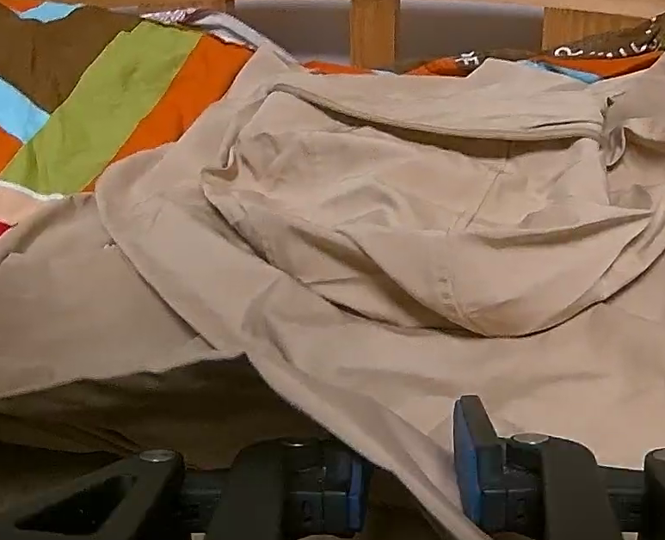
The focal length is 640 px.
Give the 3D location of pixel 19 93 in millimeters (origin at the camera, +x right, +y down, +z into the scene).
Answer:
(-292, -158, 529)

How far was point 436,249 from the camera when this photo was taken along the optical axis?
310 millimetres

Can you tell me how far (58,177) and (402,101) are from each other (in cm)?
29.0

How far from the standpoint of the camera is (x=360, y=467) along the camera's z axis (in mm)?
99

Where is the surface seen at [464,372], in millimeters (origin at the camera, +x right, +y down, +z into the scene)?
(58, 46, 280)

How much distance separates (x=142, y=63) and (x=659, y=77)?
0.449 m

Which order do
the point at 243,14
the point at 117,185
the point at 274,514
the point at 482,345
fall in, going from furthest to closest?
the point at 243,14 > the point at 117,185 > the point at 482,345 > the point at 274,514

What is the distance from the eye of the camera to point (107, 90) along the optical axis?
55.4 cm

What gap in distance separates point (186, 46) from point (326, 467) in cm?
56.5

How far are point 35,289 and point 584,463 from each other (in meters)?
0.339

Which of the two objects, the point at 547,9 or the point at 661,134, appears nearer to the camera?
the point at 661,134

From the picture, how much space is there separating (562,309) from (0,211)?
42.6 cm

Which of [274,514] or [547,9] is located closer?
[274,514]

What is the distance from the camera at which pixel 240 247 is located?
0.376 m

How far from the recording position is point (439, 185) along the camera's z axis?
1.171 feet

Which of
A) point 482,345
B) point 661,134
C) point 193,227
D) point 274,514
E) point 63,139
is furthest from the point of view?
point 63,139

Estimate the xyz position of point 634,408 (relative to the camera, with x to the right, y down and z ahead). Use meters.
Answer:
(0.124, 0.059, 0.243)

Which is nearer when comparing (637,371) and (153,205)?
(637,371)

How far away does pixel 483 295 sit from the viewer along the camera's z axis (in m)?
0.298

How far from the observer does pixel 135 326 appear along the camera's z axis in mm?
330

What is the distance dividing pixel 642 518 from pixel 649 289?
244 millimetres

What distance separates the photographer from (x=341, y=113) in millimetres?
433

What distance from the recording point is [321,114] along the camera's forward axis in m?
0.437
